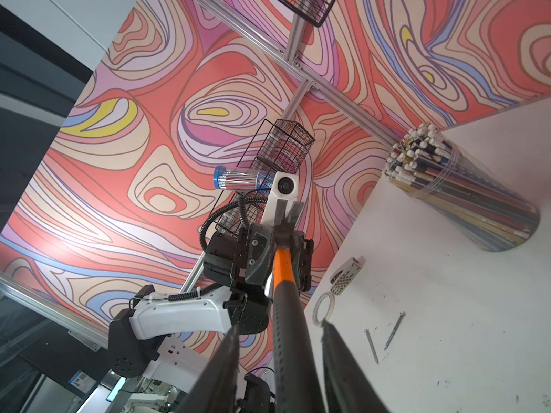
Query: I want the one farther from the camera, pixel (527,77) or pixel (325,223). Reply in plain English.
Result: The farther one is pixel (325,223).
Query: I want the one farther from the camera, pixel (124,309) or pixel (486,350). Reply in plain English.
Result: The farther one is pixel (124,309).
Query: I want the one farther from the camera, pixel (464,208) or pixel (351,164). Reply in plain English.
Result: The farther one is pixel (351,164).
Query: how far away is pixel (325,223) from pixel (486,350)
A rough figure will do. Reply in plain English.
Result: Just about 54cm.
